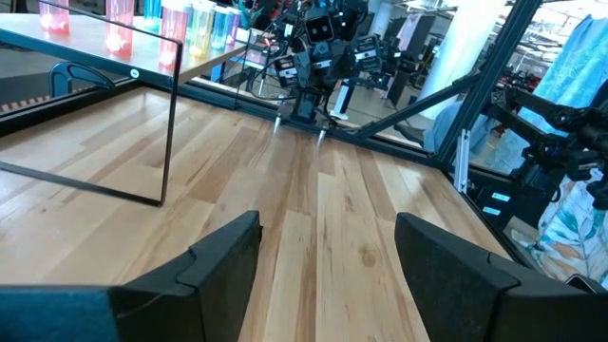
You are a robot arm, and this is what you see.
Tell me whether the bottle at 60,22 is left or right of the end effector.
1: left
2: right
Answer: 1
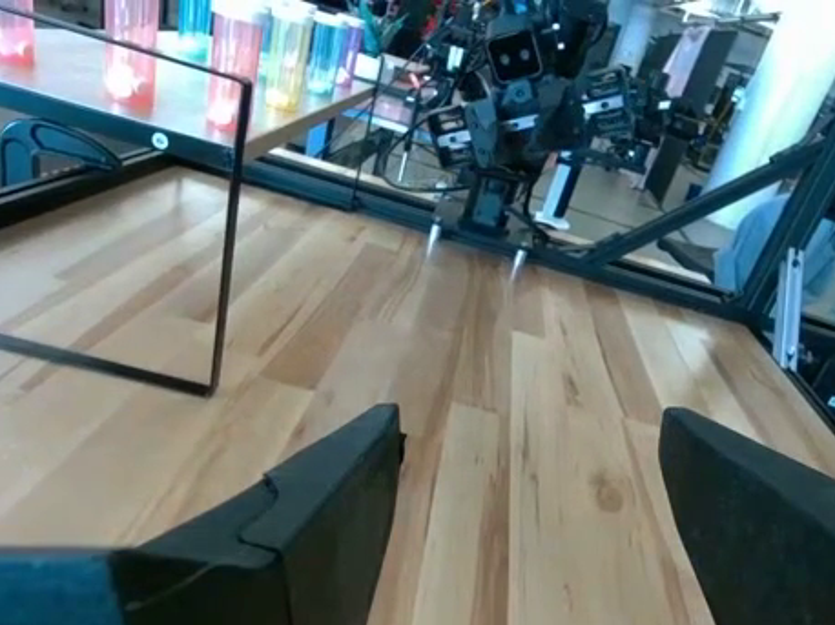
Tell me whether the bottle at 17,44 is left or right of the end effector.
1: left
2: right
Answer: 1
